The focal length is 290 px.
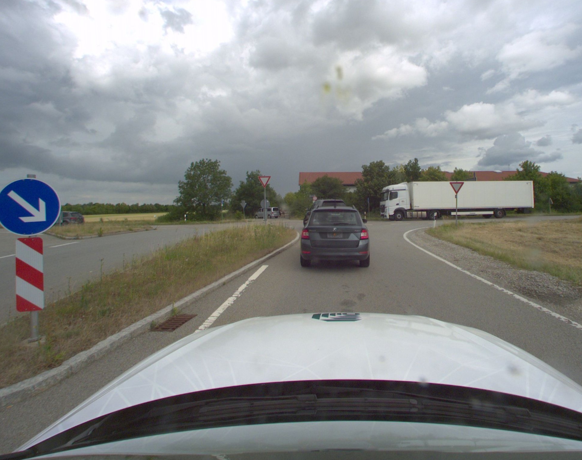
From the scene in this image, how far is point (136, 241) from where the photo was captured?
1455 cm

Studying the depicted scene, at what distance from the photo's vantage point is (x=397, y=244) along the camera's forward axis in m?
10.7

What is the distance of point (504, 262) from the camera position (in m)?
7.02

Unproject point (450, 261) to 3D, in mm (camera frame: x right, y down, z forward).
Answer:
(4219, 841, 7309)

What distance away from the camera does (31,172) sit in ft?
12.2

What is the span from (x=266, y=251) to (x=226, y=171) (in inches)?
1417

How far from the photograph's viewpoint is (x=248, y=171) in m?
57.1

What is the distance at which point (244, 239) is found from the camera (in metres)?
11.0

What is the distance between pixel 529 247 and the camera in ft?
29.8

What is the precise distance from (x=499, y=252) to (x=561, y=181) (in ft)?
160

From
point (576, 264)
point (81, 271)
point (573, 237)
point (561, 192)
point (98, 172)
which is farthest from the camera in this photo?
point (561, 192)

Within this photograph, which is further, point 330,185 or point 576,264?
point 330,185

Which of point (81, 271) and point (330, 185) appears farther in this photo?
point (330, 185)

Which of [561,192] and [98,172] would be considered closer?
[98,172]

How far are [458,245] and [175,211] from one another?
37.9 m

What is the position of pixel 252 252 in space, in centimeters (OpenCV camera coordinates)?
(-100, 58, 839)

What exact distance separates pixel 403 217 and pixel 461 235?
16.3 meters

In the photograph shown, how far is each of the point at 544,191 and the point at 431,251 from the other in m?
45.3

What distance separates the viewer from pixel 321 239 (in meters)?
6.34

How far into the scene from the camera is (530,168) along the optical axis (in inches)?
1543

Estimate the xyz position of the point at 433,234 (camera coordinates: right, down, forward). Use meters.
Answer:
(6.76, 0.23, 13.09)

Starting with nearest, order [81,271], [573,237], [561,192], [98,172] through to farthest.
[98,172] < [81,271] < [573,237] < [561,192]

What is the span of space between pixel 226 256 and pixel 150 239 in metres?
8.71
